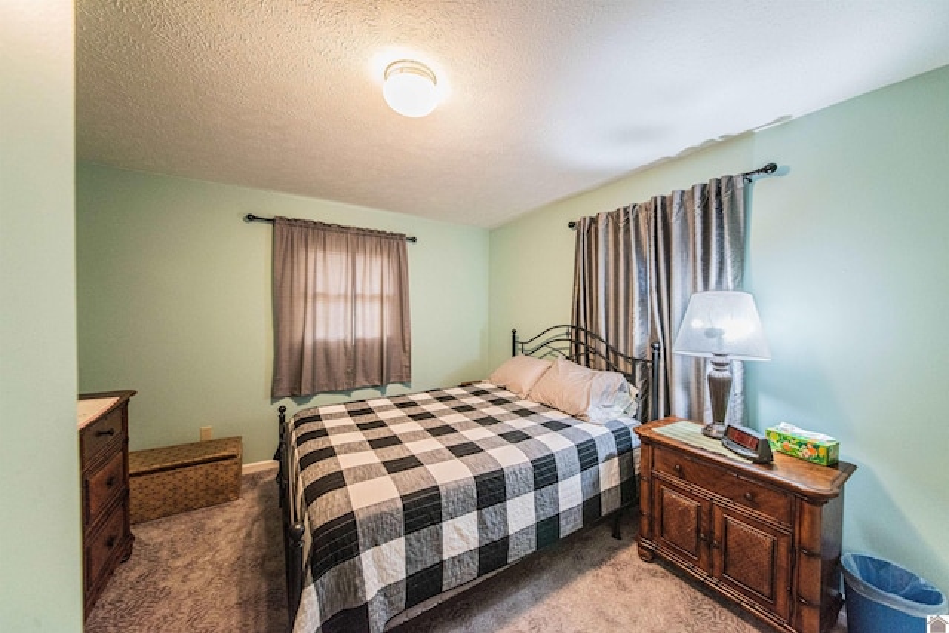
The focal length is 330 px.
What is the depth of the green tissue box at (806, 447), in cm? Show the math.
Endpoints: (764, 433), (839, 454)
Actual size ≈ 35.4 cm
Size in the image = sqrt((839 - 764)^2 + (454 - 433)^2) = 78 px
Distance from the camera = focal length * actual size / size in the image = 330 * 35.4 / 78 = 149.8 cm
